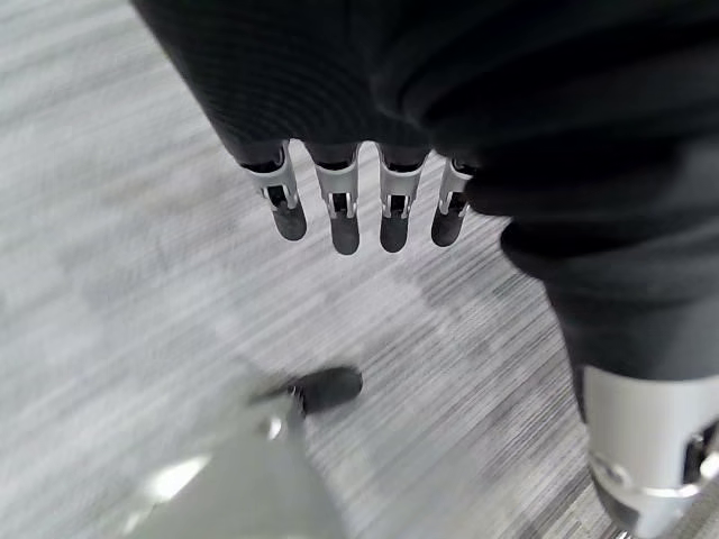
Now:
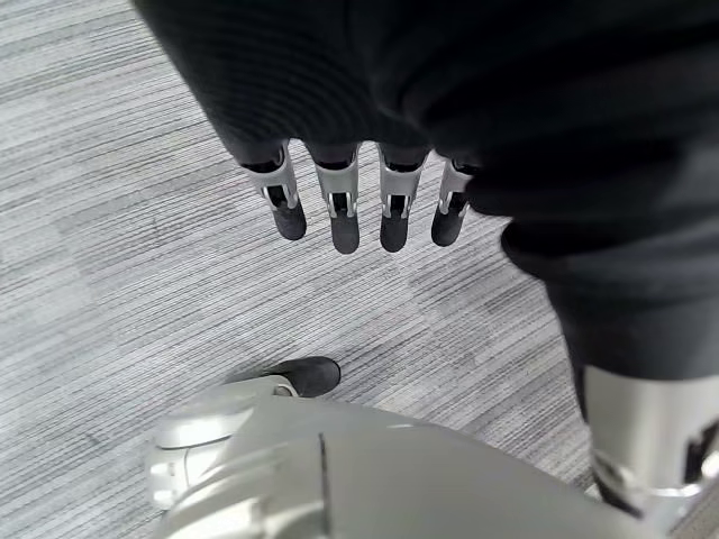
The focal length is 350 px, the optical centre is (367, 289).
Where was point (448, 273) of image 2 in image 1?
[454, 265]
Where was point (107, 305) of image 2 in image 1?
[121, 339]
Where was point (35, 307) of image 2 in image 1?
[47, 349]
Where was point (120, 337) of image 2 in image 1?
[139, 369]
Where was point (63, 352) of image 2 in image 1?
[83, 391]
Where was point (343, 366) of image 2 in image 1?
[363, 371]
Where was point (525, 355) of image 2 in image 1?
[537, 338]
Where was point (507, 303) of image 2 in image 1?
[514, 289]
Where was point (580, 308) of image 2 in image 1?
on the gripper
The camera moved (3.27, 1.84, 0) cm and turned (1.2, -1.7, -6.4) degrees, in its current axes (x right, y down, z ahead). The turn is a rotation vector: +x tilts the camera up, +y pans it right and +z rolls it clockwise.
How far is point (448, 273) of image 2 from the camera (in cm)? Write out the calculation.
In image 1: (454, 265)
Lens distortion: small
Corrected for the turn = (454, 265) rotated by (-1.2, 1.7, 6.4) degrees = (467, 283)
Shift in x = 467 - 448 = 19 px
Pixels from centre = 467 - 367 = 100 px
Depth = (focal length * move right - pixels from centre * move ahead) / shift = (350 * 3.27 - 100 * 0) / 19 = (1144.5 - 0) / 19 = 1144.5 / 19 = 60.2 cm
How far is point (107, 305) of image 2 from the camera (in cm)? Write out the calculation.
In image 1: (121, 339)
Lens distortion: small
Corrected for the turn = (121, 339) rotated by (-1.2, 1.7, 6.4) degrees = (131, 319)
Shift in x = 131 - 107 = 24 px
Pixels from centre = 131 - 367 = -236 px
Depth = (focal length * move right - pixels from centre * move ahead) / shift = (350 * 3.27 - (-236) * 0) / 24 = (1144.5 - 0) / 24 = 1144.5 / 24 = 47.7 cm
